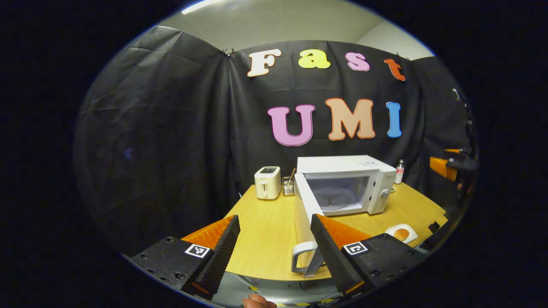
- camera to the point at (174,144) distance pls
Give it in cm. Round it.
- Maybe 52 cm.
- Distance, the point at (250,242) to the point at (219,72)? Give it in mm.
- Close to 1175 mm.
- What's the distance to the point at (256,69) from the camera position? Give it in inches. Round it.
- I'd estimate 33 in.
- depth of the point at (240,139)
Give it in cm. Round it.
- I'd say 95 cm.
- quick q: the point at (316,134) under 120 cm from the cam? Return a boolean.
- true
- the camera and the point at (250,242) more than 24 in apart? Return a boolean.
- false
